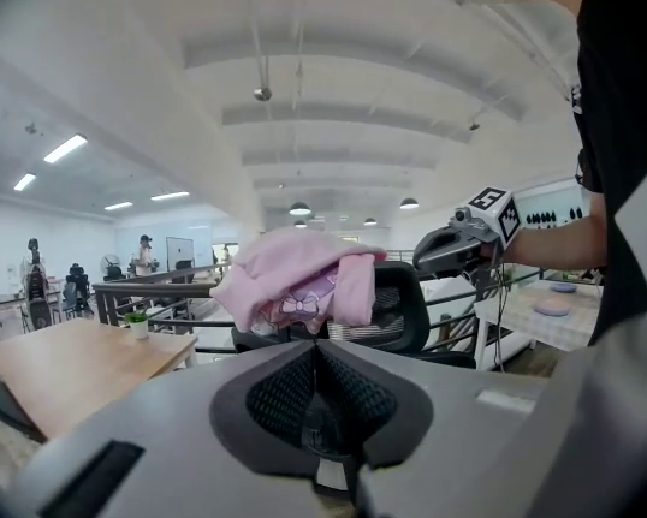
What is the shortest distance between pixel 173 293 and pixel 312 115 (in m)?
3.677

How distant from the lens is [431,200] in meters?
5.311

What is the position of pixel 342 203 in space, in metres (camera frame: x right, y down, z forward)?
(0.698, -2.048, 6.528)

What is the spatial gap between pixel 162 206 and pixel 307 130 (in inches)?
194.07

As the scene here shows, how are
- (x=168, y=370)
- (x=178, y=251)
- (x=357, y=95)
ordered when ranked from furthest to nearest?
1. (x=178, y=251)
2. (x=357, y=95)
3. (x=168, y=370)

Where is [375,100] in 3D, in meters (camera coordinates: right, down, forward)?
(0.994, -2.903, 2.603)

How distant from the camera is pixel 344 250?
0.657 ft

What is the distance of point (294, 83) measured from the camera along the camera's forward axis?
2161mm

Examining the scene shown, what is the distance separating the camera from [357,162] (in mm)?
4461

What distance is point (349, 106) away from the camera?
277.9cm

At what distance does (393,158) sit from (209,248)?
240.48 inches

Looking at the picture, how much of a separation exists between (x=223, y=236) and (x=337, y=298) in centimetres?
626.5

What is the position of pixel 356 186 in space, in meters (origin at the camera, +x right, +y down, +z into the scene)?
(1.091, -2.347, 5.618)

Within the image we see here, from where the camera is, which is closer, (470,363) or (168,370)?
(470,363)

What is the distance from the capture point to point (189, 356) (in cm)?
76.6

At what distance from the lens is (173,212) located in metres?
4.697

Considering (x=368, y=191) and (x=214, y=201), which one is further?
(x=368, y=191)

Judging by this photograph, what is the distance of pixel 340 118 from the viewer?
297.1 cm

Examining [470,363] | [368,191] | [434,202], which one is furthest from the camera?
[368,191]

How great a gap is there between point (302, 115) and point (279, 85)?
794 millimetres

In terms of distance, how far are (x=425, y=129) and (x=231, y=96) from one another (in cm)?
401.1

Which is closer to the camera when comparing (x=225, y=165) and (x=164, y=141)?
(x=164, y=141)

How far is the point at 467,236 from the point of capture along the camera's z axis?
246 mm
